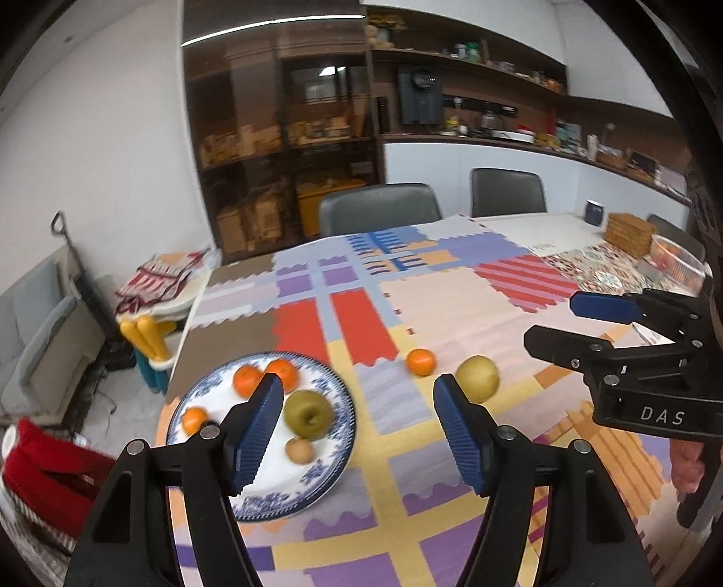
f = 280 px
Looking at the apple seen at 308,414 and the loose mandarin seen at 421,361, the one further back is the loose mandarin.
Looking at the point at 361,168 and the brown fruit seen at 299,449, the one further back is the point at 361,168.
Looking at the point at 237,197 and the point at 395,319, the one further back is the point at 237,197.
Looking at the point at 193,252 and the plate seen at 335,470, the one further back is the point at 193,252.
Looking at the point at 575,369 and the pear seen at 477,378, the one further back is the pear seen at 477,378.
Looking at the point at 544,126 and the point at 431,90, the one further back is the point at 544,126.
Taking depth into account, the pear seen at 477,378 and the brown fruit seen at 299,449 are 7.1 in apart.
